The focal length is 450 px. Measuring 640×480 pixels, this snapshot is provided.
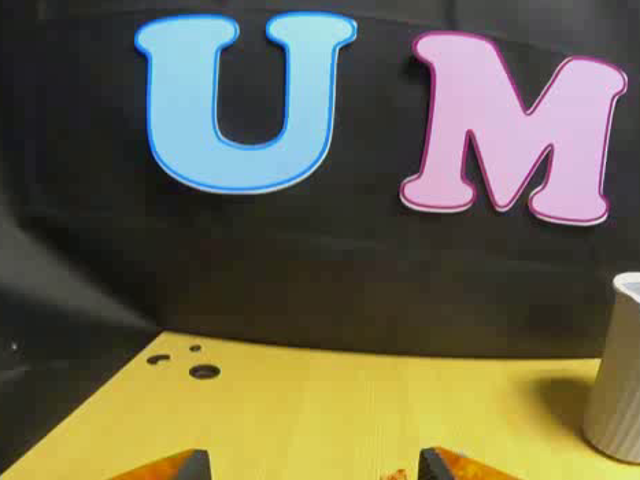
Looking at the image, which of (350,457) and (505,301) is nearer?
(350,457)

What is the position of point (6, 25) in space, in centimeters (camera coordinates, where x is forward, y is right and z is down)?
(56.5, -57.6, -46.5)

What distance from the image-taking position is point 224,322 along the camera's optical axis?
0.729 m

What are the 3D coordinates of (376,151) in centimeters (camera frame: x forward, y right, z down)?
(62.5, 8.2, -14.7)

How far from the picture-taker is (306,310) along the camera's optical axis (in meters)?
0.711

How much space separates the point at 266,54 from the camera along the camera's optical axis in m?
0.584

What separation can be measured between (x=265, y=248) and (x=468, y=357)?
416 mm

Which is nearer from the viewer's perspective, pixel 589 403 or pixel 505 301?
pixel 589 403

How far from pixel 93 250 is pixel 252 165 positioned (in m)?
0.338

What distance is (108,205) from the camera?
2.194 feet

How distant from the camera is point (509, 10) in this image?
537 millimetres

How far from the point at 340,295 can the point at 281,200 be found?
0.643 feet

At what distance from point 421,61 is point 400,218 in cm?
27.0

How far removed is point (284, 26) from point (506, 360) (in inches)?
28.62

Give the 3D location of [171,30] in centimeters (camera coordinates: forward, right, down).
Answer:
(57.1, -22.1, -36.4)

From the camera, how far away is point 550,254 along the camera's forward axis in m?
0.647

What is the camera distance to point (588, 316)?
26.32 inches

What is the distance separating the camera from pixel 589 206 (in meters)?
0.608

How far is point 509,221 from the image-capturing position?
636 millimetres

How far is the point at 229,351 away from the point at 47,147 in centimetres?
52.8
